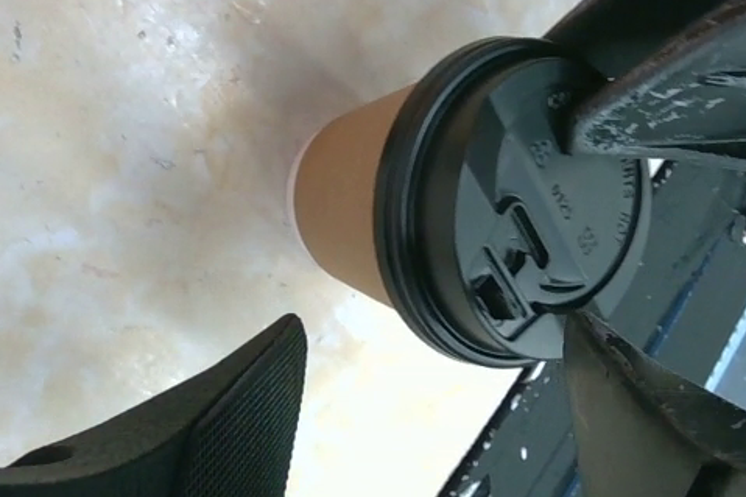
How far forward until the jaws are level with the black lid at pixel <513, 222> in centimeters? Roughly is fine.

3

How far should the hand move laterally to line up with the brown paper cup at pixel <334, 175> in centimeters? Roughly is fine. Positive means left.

3

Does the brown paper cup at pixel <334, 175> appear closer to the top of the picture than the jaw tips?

yes

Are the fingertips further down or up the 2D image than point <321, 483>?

up

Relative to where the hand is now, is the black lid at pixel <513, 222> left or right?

right

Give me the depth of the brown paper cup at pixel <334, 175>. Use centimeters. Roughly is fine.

20

